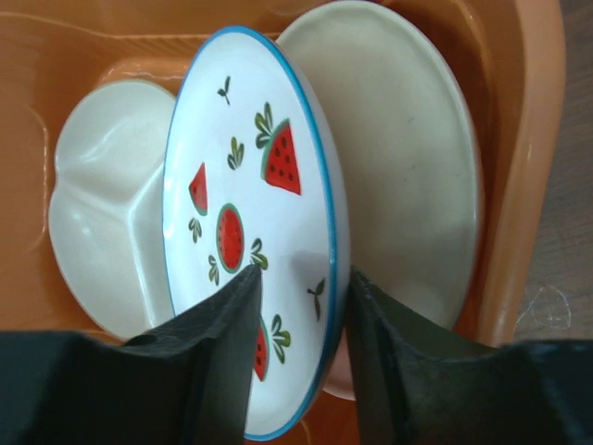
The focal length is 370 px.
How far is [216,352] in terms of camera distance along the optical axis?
7.3 centimetres

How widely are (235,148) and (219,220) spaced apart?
4.8 cm

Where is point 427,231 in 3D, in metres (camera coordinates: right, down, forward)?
(0.050, 0.001, 0.148)

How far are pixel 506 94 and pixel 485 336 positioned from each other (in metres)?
0.073

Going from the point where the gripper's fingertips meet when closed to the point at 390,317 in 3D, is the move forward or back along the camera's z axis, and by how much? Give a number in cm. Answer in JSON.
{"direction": "back", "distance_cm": 6.0}

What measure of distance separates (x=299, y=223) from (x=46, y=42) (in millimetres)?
273

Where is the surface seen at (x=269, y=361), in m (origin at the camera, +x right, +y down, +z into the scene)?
(-0.016, 0.061, 0.167)

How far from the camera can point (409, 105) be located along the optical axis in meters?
0.149

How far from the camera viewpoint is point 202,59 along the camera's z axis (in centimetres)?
19.3

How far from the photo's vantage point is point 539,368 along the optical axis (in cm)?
3.2

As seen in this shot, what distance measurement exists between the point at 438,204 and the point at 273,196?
0.071 metres

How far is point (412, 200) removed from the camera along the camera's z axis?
15.3 cm

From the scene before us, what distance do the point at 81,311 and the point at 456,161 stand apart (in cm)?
34.6

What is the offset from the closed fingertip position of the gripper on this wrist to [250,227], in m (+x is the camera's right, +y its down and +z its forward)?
(-0.026, -0.018, 0.036)

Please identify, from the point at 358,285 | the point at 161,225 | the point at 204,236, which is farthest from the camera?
the point at 161,225

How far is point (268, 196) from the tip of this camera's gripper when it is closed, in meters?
0.042

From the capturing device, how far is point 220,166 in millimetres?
209

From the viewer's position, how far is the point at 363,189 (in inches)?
7.00

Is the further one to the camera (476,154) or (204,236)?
(204,236)

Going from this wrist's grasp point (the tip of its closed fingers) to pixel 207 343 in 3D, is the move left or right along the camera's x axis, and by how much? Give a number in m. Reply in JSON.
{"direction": "left", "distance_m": 0.018}

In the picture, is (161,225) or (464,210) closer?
(464,210)

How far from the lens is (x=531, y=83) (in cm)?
8.9

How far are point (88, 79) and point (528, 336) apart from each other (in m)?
0.406

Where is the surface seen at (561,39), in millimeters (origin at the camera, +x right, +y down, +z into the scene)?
(62, -45, 86)

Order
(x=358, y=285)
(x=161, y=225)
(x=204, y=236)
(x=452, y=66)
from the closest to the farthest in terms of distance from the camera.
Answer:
(x=358, y=285) < (x=452, y=66) < (x=204, y=236) < (x=161, y=225)

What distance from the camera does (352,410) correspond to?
0.254 m

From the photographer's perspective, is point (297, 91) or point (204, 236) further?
point (204, 236)
